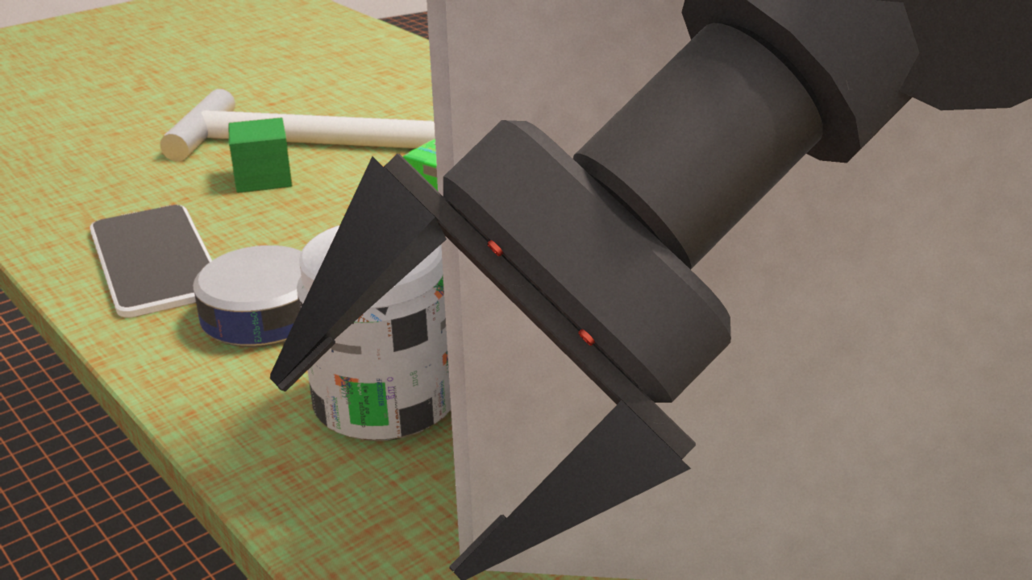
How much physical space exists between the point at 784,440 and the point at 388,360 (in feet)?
0.741

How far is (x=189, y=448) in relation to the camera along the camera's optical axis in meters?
0.663

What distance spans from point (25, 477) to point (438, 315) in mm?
1310

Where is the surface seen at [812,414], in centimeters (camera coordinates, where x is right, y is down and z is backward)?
(13.1, 5.5, -50.6)

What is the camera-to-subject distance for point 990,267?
0.461 meters

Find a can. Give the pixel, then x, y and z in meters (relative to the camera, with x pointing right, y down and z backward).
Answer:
(249, 296), at (-0.173, 0.004, -0.743)

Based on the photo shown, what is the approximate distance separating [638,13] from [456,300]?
0.490ft

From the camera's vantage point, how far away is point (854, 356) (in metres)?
0.488

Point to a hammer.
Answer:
(296, 127)

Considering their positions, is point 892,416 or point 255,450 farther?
point 255,450

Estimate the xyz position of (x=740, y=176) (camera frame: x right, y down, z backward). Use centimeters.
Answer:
(5.9, -3.0, -30.0)

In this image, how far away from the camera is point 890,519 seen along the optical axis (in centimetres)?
53.2

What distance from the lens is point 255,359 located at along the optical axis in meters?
0.742

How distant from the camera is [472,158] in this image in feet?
1.016

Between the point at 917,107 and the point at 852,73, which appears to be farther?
the point at 917,107

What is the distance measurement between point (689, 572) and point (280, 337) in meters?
0.325

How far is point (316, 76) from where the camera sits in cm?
120.1

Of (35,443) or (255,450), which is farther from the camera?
(35,443)

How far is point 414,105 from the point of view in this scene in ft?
3.686
